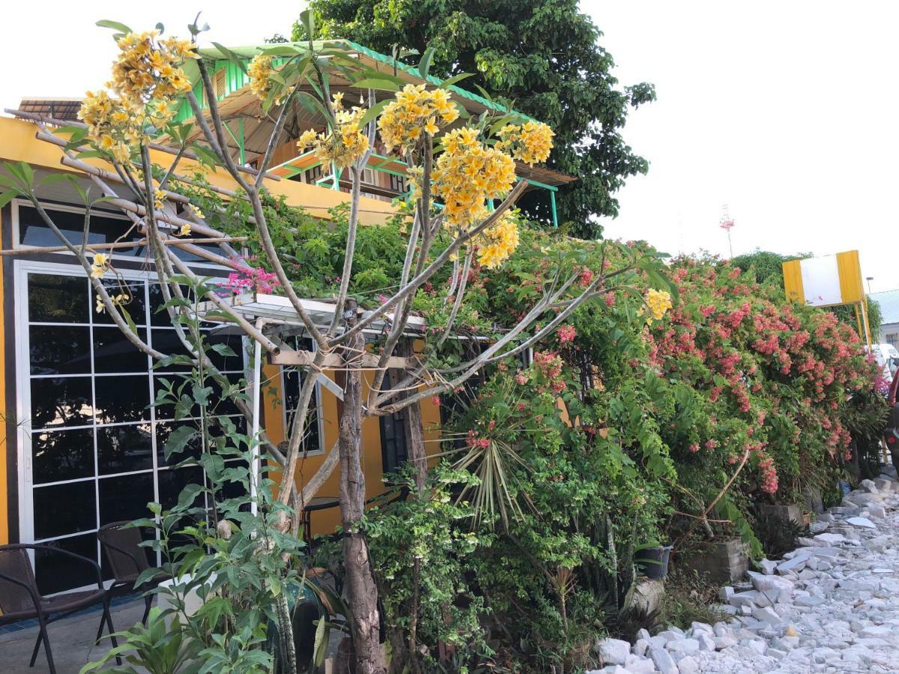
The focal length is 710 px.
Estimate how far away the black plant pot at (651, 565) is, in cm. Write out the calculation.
Edges: (634, 558), (669, 558)
True span ≈ 23.3 cm
Apparent span = 669 − 634 = 35 px
Distance from the camera = focal length × true span ÷ apparent span = 710 × 23.3 ÷ 35 = 472.7 cm
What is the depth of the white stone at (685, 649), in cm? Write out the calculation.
Edges: (668, 651), (699, 643)
True span ≈ 18.6 cm
Apparent span = √((699 − 668)² + (651 − 643)²) = 32 px
Distance from the camera = focal length × true span ÷ apparent span = 710 × 18.6 ÷ 32 = 412.7 cm
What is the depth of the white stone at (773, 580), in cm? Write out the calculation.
Edges: (750, 580), (793, 587)
True span ≈ 33.2 cm
Apparent span = √((793 − 750)² + (587 − 580)²) = 44 px
Distance from the camera = focal length × true span ÷ apparent span = 710 × 33.2 ÷ 44 = 535.7 cm
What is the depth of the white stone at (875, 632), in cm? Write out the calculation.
Edges: (860, 630), (892, 631)
True span ≈ 20.4 cm
Apparent span = √((892 − 860)² + (631 − 630)²) = 32 px
Distance from the camera = focal length × true span ÷ apparent span = 710 × 20.4 ÷ 32 = 452.6 cm
